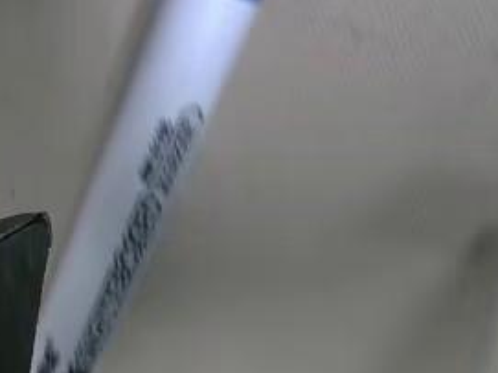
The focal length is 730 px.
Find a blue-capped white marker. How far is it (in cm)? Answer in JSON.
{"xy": [193, 45], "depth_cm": 11.3}
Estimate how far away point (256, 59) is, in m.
0.119
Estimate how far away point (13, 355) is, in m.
0.087
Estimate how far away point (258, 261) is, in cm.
12.8
